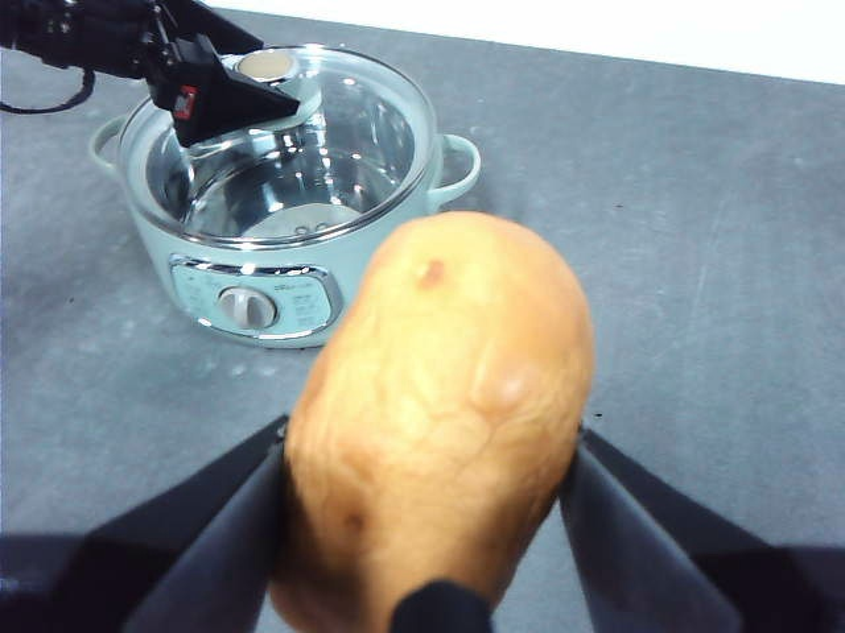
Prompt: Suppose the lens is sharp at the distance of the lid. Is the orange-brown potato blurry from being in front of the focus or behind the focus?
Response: In front of the focus.

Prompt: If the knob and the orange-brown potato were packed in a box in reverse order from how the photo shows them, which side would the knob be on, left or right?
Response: Right.

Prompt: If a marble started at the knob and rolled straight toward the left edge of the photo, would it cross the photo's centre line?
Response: No.

